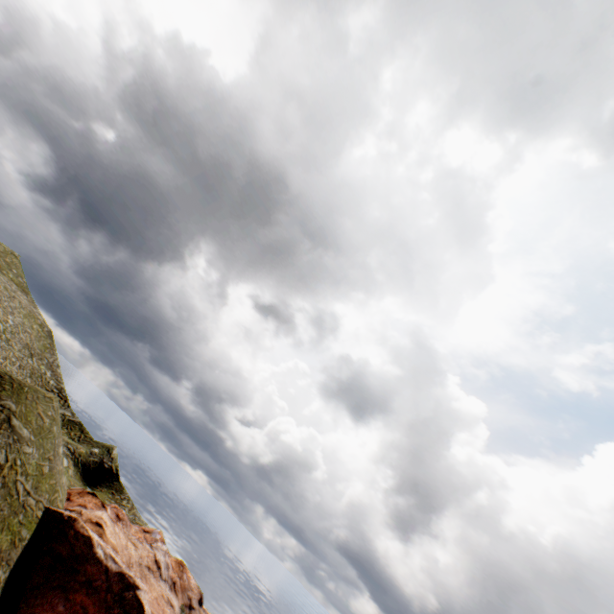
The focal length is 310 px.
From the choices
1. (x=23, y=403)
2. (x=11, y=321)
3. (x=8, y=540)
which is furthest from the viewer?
(x=11, y=321)

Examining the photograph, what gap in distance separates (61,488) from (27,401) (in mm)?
8331

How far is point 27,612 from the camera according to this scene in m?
19.7

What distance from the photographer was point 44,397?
2755 centimetres

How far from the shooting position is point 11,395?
959 inches

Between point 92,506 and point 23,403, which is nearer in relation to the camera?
point 23,403

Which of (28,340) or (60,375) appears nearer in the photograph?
(28,340)

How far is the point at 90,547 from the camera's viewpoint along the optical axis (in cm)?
2312

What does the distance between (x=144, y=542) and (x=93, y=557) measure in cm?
1073

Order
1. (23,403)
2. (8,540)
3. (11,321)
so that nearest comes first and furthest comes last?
(8,540), (23,403), (11,321)

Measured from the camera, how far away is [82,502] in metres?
27.9

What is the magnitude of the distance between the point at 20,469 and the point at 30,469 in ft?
3.08

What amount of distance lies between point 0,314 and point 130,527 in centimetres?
3735

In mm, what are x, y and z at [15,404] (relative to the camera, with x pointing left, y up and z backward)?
(23163, -7746, -24422)

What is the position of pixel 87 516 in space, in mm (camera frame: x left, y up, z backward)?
(18309, -17508, -25641)

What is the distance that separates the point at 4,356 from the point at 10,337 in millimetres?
4158

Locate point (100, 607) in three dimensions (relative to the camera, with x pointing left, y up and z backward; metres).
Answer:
(14.38, -20.93, -21.36)

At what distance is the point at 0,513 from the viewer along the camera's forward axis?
20062mm

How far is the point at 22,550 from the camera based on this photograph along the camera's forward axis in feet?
68.7

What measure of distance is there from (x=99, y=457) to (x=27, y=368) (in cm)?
1791

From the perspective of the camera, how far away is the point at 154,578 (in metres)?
30.0

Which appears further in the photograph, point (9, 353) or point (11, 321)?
point (11, 321)

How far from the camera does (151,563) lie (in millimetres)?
30391
